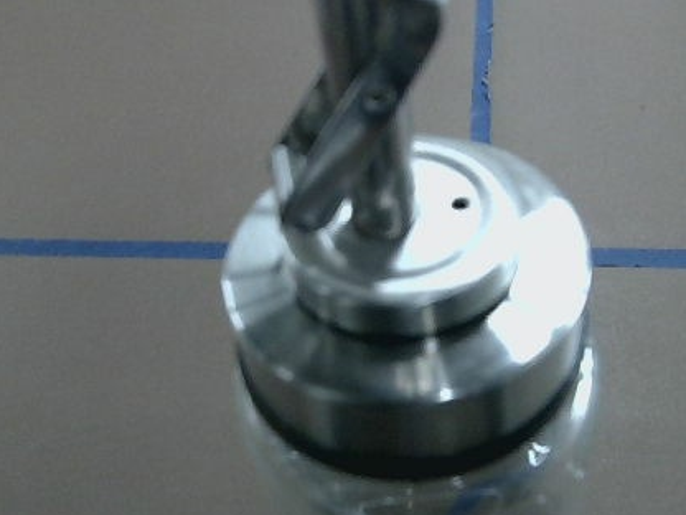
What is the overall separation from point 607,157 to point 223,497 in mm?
228

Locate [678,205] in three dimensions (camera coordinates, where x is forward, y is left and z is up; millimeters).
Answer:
(327, -148, 23)

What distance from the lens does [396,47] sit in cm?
7.9

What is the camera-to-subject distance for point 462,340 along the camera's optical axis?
0.095 m

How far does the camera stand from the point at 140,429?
0.283 m

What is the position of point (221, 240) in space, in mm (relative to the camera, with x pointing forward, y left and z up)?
(344, 54, 8)

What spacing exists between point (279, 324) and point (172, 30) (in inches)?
15.98

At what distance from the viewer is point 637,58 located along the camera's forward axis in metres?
0.401

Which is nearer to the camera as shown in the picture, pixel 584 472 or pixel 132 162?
pixel 584 472

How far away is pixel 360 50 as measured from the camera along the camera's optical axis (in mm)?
80

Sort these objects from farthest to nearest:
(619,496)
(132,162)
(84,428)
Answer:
(132,162) → (84,428) → (619,496)

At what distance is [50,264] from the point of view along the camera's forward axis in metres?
0.345

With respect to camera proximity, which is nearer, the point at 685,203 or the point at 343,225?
the point at 343,225

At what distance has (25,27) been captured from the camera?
48.4 cm

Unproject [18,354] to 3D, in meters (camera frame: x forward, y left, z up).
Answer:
(0.313, 0.129, -0.039)

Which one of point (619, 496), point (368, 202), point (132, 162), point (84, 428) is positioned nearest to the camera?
point (368, 202)

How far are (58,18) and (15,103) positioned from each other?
0.086m

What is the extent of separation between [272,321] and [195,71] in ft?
1.184

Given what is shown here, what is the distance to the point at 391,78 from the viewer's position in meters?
0.081

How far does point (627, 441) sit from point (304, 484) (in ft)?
0.601

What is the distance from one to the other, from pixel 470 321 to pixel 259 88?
1.125 feet

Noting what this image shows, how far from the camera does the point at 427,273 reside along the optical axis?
0.093 meters

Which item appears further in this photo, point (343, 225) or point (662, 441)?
point (662, 441)
